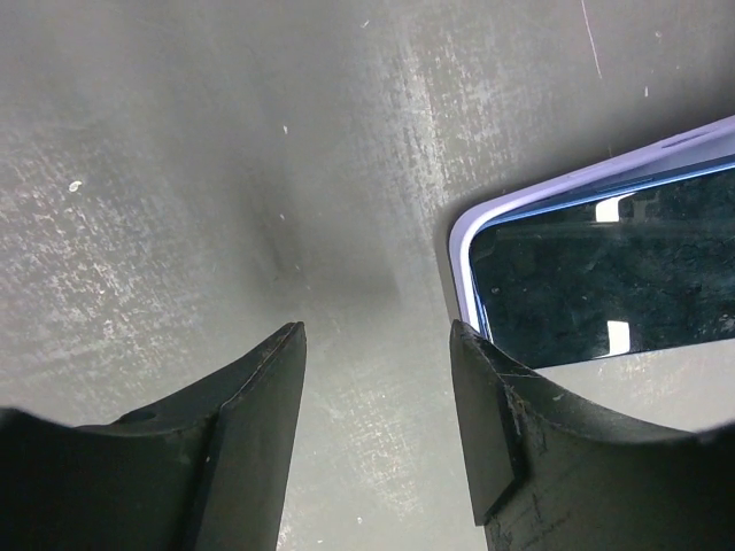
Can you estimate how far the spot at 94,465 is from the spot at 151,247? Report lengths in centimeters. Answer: About 10.9 centimeters, straight-line.
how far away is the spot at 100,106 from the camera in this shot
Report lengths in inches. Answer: It's 4.9 inches away.
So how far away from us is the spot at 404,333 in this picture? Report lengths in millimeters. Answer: Depth: 179 millimeters.
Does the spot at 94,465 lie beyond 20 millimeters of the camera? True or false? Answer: True.
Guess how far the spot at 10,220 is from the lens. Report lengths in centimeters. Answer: Looks like 12.9 centimeters.
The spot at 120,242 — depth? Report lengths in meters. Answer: 0.139 meters or so.
